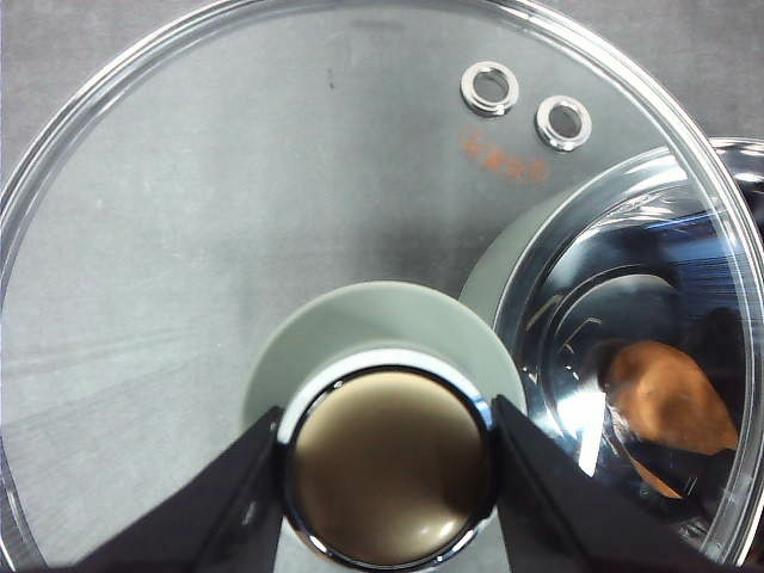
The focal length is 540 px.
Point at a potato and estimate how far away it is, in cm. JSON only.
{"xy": [669, 400], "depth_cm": 31.8}
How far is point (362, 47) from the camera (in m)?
0.41
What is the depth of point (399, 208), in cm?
40.3
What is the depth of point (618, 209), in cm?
27.7
